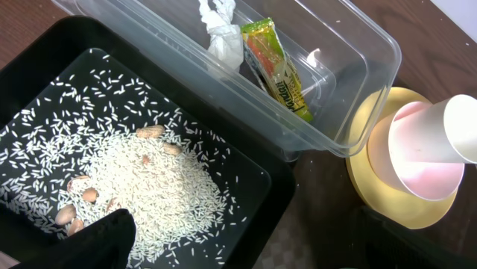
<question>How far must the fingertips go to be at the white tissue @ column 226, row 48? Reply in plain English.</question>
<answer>Distance from the claw tips to the white tissue @ column 226, row 48 is estimated at 8.0 inches.</answer>
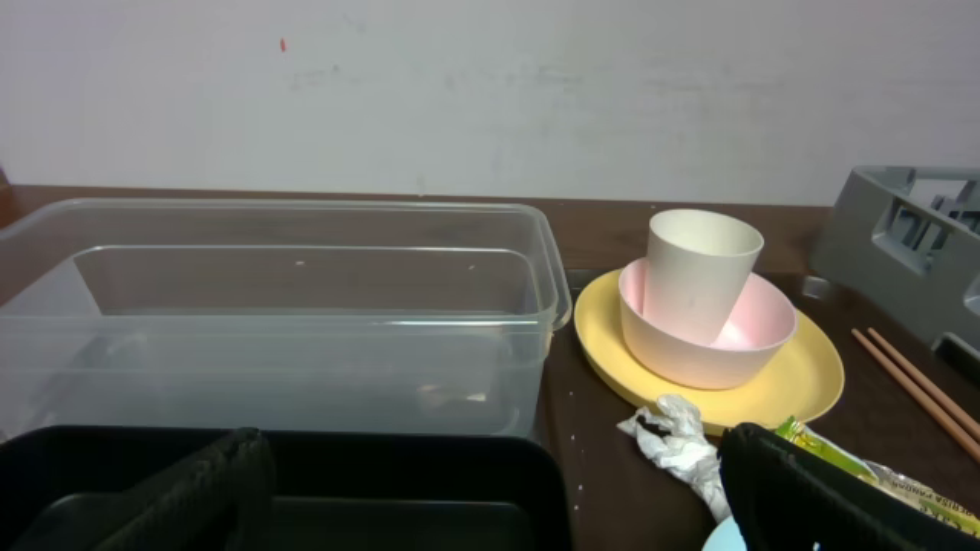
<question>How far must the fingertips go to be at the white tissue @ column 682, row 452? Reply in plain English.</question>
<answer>Distance from the claw tips to the white tissue @ column 682, row 452 is estimated at 8.3 inches.</answer>
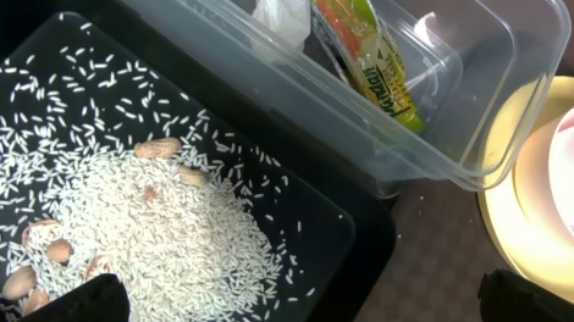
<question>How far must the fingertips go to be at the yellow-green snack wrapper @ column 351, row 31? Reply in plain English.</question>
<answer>Distance from the claw tips to the yellow-green snack wrapper @ column 351, row 31 is estimated at 8.7 inches.</answer>
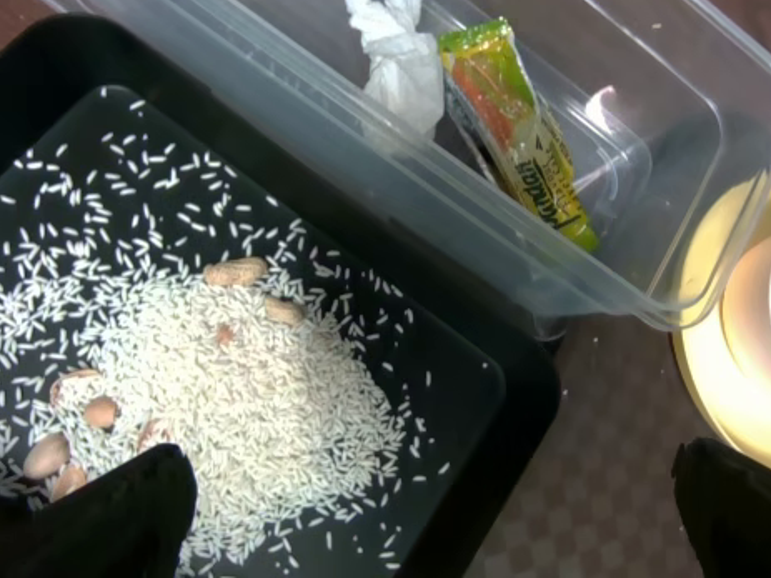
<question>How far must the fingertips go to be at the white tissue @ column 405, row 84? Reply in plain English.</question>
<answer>Distance from the claw tips to the white tissue @ column 405, row 84 is estimated at 7.9 inches.</answer>
